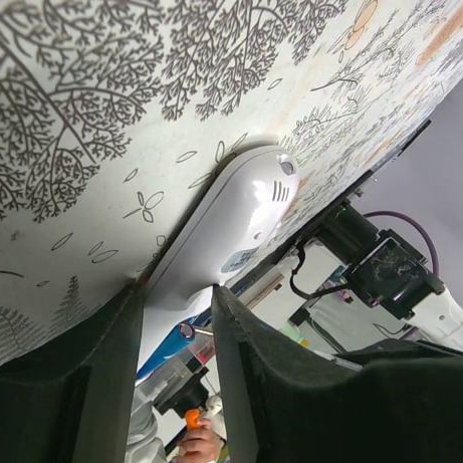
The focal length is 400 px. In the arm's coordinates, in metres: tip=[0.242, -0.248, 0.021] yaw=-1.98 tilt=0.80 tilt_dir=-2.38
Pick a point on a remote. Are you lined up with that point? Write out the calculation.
Remote: at (235, 216)
Going straight down, the gripper lands at: (175, 292)
Offset right in the picture ≈ 0.024 m
Offset up in the picture ≈ 0.033 m
Picture right, in the arm's axes = (cos(yaw), sin(yaw)) = (cos(-1.98), sin(-1.98)) = (-0.398, -0.917)
Picture up, in the arm's axes = (-sin(yaw), cos(yaw)) = (0.917, -0.398)
Move = offset right * picture right + offset up * picture up = 0.024 * (-0.398, -0.917) + 0.033 * (0.917, -0.398) = (0.021, -0.035) m
New position = tip + move = (0.242, -0.248) + (0.021, -0.035) = (0.263, -0.283) m
Length of the move = sqrt(0.021^2 + (-0.035)^2) = 0.041 m
Lined up (within 0.02 m)? 0.041 >= 0.02, so no
